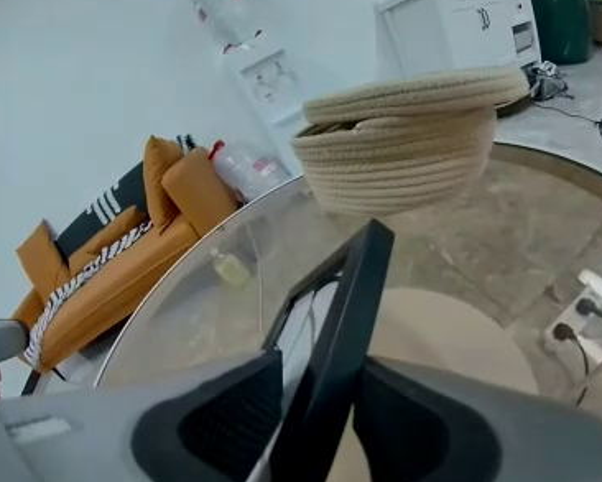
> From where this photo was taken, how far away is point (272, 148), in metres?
roughly 1.365 m
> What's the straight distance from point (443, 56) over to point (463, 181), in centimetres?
roughly 145.7 cm
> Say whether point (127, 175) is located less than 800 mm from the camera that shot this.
no
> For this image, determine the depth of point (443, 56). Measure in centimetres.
roughly 105.3 cm
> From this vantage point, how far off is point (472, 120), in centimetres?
roughly 14.3 cm
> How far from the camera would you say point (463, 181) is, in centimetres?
roughly 18.1 cm
